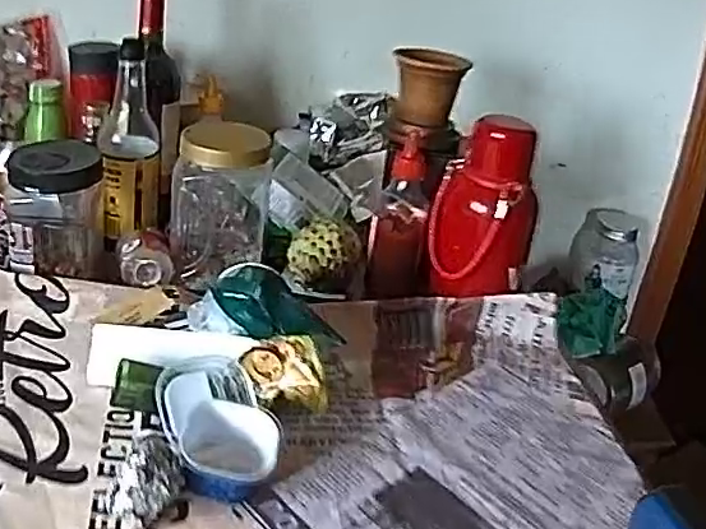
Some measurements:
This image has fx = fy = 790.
In the wrist camera image, does the crumpled foil ball need to be moved right or left to be at the printed cloth at (425,469)?
right
Would a finger opening of 24 cm be too small for the red thermos? Reply YES or NO.
NO.
Relative to the crumpled foil ball, is the red thermos closer to or farther from the camera?
farther
What horizontal direction, left or right, takes the crumpled foil ball to the green wrapper at (259,296) in this picture?
right
Versus the red thermos, is the crumpled foil ball further right or further left in the image?
left
